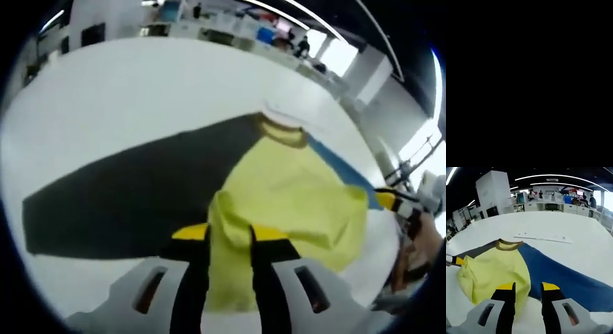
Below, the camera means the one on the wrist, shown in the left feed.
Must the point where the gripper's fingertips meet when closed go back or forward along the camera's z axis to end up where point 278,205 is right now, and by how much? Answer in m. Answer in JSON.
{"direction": "forward", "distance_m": 0.047}

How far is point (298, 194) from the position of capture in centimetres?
19.5

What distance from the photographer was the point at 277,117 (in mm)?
307

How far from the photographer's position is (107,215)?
109 millimetres

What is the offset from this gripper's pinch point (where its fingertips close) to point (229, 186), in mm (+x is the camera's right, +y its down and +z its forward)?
(4, -23, 46)

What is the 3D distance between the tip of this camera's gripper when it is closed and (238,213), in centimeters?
2.3

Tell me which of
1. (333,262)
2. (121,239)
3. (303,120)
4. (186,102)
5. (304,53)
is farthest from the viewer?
(304,53)

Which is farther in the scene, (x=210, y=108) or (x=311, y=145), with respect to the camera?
(x=311, y=145)

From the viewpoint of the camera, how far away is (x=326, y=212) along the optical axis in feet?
0.635

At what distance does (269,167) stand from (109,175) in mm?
213

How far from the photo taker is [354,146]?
439 mm

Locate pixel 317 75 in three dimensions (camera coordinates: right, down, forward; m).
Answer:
(1.484, -1.466, 1.851)

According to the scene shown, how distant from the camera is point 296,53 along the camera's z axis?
1.757 m

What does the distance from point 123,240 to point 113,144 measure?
0.125 m

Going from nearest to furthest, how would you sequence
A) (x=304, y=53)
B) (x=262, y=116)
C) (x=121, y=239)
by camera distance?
1. (x=121, y=239)
2. (x=262, y=116)
3. (x=304, y=53)

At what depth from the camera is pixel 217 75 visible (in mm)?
342

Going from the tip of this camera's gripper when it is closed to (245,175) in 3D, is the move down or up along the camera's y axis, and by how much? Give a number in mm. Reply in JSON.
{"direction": "up", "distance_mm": 36}

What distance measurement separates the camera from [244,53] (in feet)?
2.006

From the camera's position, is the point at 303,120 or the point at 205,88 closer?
the point at 205,88

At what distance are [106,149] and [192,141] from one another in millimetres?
124

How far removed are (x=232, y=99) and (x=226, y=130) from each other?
105mm

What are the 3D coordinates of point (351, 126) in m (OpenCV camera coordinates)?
(0.667, -0.197, 0.580)

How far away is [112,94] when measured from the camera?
200 mm

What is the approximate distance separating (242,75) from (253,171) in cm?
33.5

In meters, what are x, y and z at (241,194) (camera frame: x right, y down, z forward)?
(0.014, 0.036, 0.163)

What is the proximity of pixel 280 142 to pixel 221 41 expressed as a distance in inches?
115.38
